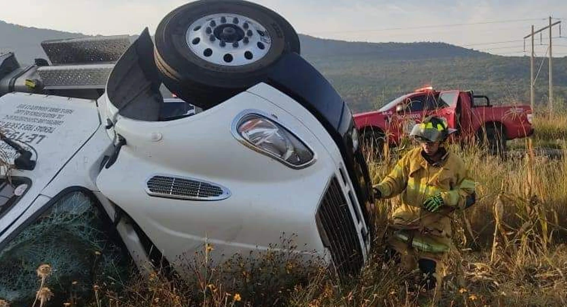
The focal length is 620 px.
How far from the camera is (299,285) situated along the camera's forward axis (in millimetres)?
2730

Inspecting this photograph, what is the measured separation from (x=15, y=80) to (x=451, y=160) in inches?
116

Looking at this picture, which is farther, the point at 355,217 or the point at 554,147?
the point at 554,147

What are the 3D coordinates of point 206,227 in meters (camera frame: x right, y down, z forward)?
(-0.33, 0.31, 2.62)

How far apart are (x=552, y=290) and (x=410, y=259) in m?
0.87

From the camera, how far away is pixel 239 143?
264 cm

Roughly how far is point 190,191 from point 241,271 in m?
0.42

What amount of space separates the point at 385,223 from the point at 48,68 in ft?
8.29

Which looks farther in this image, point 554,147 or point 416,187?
point 554,147

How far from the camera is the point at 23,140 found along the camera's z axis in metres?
3.07

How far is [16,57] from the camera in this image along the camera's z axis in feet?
14.9

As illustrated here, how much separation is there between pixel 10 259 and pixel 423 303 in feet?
7.29

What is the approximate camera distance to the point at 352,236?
302cm

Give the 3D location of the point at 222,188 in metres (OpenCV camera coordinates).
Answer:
(-0.26, 0.15, 2.62)

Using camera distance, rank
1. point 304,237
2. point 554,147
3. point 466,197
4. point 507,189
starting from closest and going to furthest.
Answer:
1. point 304,237
2. point 466,197
3. point 507,189
4. point 554,147

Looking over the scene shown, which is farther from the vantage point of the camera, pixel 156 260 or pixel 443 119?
pixel 443 119

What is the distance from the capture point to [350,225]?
2986mm

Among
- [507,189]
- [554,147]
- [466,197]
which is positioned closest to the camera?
[466,197]

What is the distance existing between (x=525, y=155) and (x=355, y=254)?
13.1 feet

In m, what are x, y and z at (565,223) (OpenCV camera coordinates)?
(2.50, 0.62, 5.48)

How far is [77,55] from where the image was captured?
13.0 feet

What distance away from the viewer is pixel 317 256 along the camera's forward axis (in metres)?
2.69

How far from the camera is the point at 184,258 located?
2.75 metres
